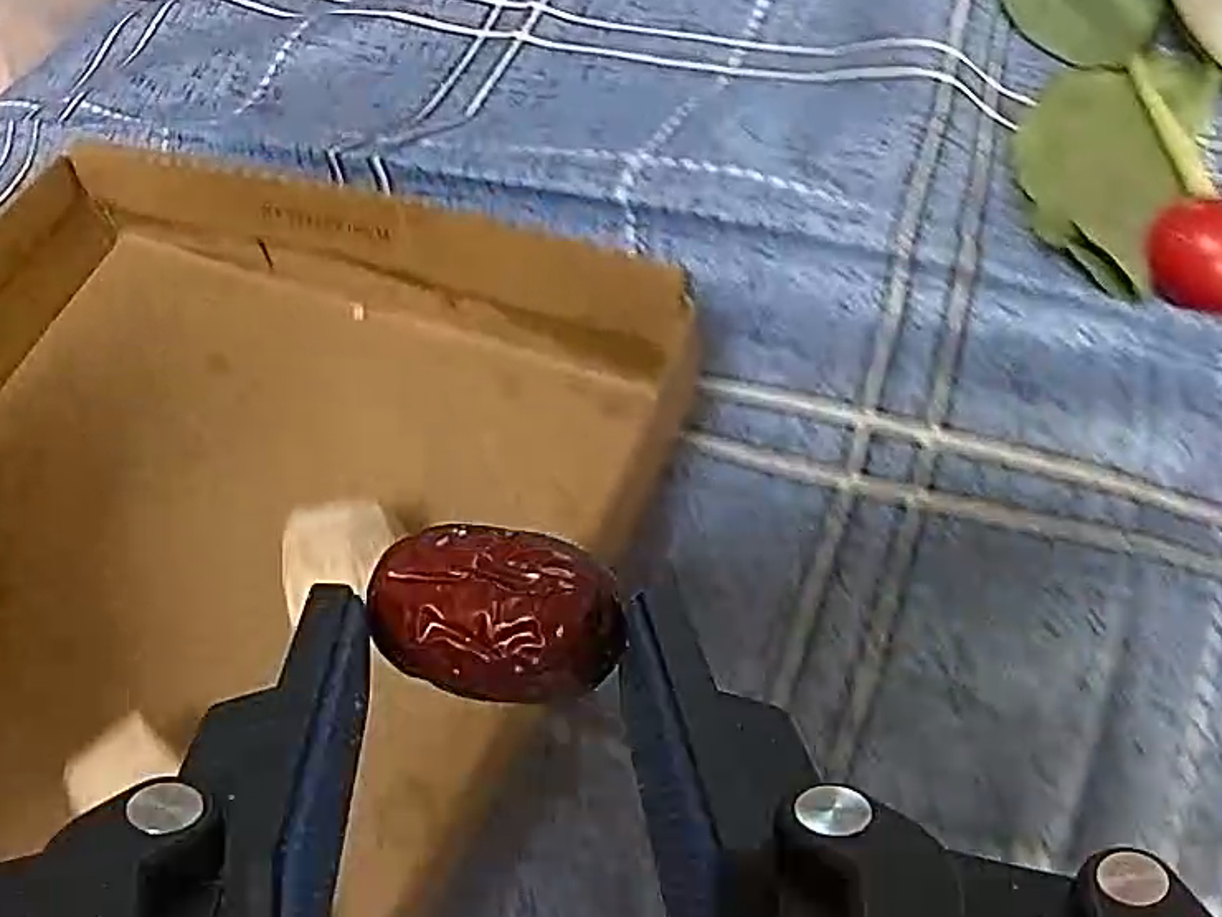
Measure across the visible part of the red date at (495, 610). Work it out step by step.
Actual span ≈ 2.1 cm
Edges: (485, 702), (506, 528)
Apparent span = √((506 - 485)² + (702 - 528)²) = 175 px
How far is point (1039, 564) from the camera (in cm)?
18.3
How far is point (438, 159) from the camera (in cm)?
28.0
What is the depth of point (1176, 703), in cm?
15.6
